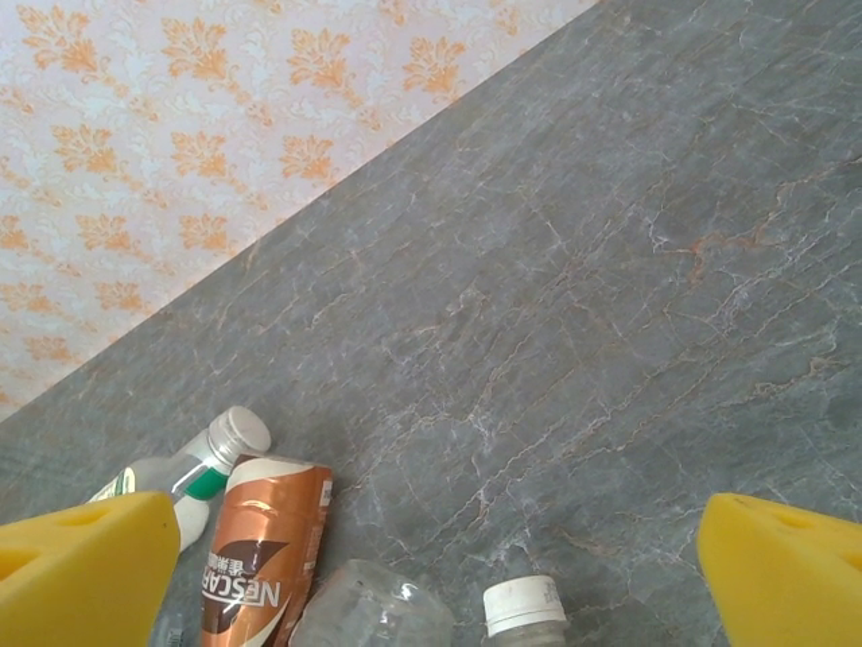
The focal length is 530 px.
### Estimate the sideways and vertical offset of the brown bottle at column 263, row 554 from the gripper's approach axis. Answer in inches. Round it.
4 inches left, 6 inches down.

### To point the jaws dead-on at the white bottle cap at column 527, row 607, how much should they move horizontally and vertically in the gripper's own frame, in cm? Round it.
3 centimeters right, 11 centimeters down.

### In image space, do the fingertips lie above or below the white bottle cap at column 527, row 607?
Above.

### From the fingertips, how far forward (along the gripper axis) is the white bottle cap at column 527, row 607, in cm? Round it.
Approximately 6 centimeters.

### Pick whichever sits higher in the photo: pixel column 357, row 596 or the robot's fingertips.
The robot's fingertips.

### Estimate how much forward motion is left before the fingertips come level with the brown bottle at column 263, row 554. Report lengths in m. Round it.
Approximately 0.12 meters.

